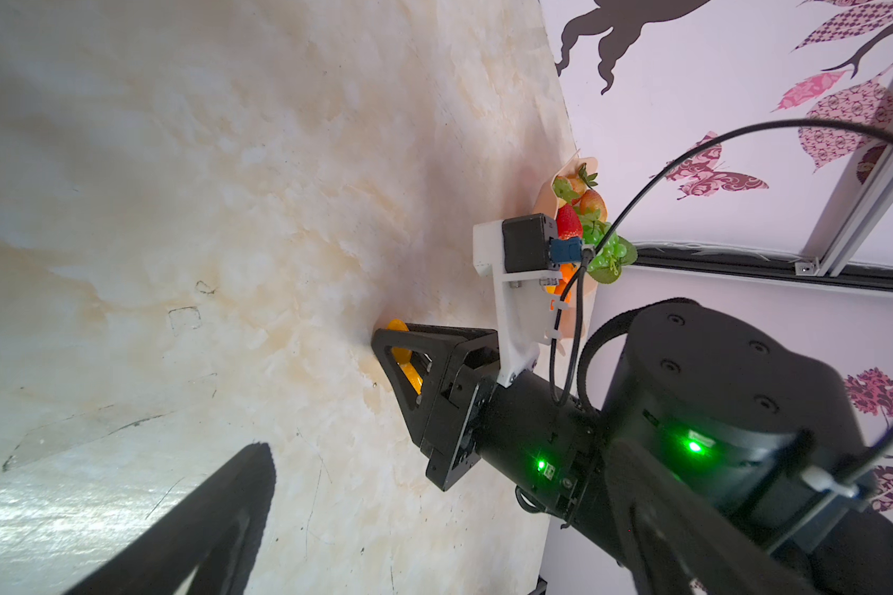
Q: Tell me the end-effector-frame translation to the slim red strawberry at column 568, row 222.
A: right 16.7 cm, down 6.9 cm, forward 35.8 cm
